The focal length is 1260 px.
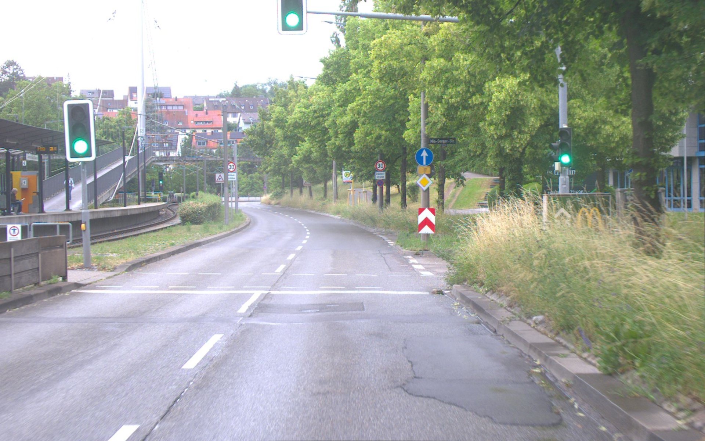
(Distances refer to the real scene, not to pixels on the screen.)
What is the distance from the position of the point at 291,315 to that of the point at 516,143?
747 inches

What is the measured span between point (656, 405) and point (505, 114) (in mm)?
27435

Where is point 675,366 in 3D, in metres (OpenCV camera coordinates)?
(2.27, 1.05, 8.77)

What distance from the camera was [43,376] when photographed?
1155 cm

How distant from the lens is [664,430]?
787 centimetres

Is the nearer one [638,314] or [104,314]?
[638,314]

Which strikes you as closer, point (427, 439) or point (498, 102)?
point (427, 439)

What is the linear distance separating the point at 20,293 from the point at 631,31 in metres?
9.94

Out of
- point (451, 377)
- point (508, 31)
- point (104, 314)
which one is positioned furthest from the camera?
point (104, 314)

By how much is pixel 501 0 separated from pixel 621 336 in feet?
24.7

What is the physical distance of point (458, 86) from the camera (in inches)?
1492

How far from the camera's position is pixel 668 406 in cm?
845

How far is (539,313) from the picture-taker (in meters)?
14.8

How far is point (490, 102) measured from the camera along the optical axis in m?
37.0

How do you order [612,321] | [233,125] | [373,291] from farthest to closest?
[233,125]
[373,291]
[612,321]

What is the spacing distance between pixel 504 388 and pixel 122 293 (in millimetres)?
12546

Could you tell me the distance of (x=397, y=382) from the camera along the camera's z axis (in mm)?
11162

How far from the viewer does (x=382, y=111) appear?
193 feet

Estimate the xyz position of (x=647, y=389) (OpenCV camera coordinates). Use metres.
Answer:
(2.17, 1.26, 9.16)

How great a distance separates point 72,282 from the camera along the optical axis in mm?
22667

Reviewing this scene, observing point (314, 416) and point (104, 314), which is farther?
point (104, 314)

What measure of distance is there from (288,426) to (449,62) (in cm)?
2989

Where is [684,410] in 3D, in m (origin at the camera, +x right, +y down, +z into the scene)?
(2.18, 1.26, 8.19)
